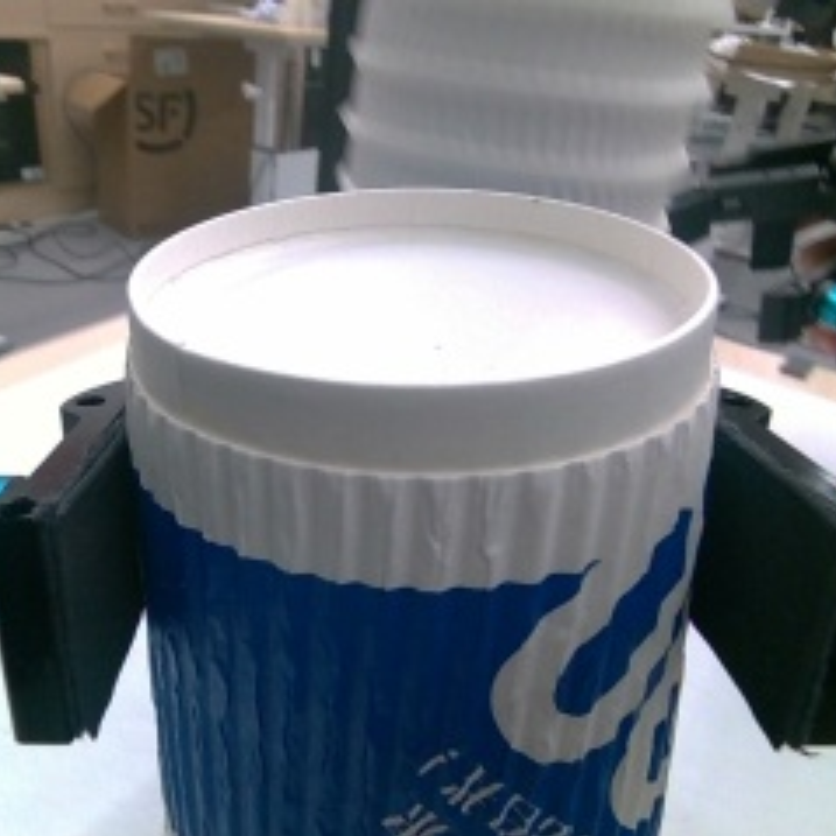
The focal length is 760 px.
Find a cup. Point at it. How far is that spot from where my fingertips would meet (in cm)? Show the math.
Where the fingertips would meet: pixel (401, 470), depth ≈ 11.4 cm
Cup: pixel (418, 526), depth ≈ 6.5 cm
Ahead = object depth − fingertip depth = 6.5 − 11.4 = -4.9 cm
Right of the fingertips ≈ -0.3 cm
Down from the fingertips ≈ 0.2 cm
Distance = √(ahead² + right² + down²) = √((-4.9)² + (-0.3)² + 0.2²) = 4.9 cm
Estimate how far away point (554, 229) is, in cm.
9.9
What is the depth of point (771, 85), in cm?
233.7
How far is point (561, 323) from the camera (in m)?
0.08
